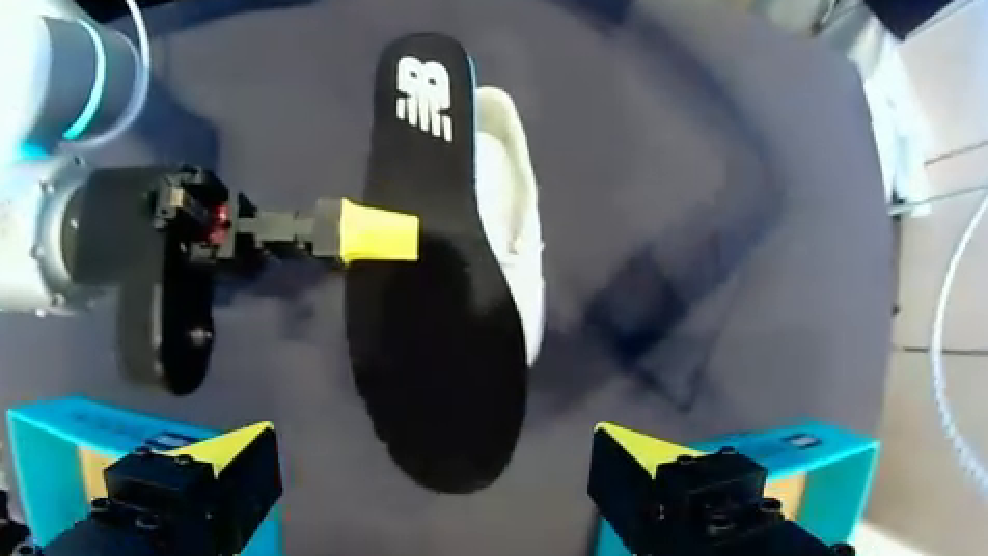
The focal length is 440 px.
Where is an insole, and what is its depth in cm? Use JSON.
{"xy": [438, 289], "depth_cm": 21.2}
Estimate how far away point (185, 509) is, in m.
0.061
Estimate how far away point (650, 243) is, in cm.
47.8
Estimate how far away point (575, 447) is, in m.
0.462
